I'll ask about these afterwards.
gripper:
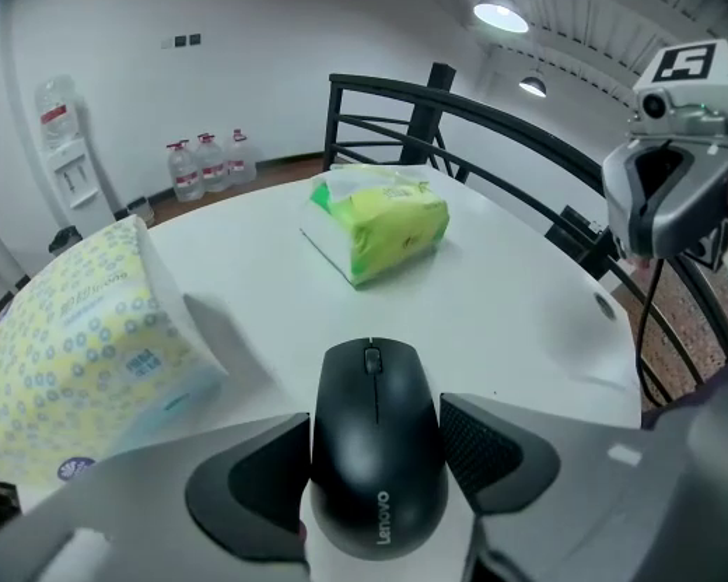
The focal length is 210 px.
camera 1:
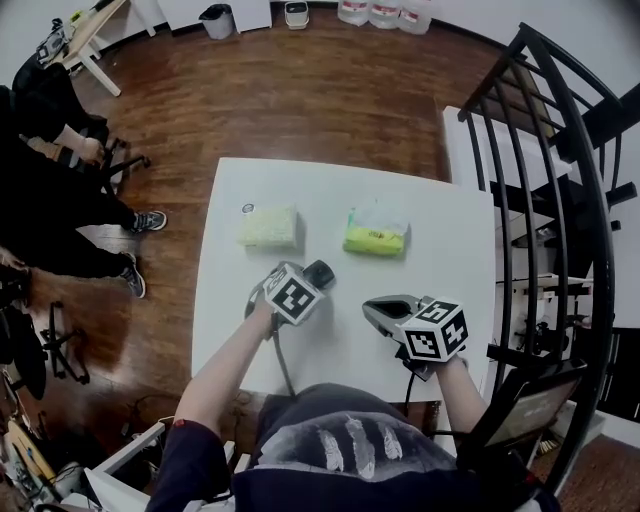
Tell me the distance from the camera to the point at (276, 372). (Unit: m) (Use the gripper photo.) 0.129 m
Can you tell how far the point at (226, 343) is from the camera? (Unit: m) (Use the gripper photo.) 0.133 m
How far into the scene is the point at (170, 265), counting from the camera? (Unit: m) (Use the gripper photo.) 0.166 m
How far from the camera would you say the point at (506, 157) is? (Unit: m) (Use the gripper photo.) 3.161 m
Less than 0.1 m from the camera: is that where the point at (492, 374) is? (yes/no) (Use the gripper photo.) no
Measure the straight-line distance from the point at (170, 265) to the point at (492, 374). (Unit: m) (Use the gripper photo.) 0.315 m
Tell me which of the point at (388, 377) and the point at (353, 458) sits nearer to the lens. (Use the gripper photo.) the point at (353, 458)
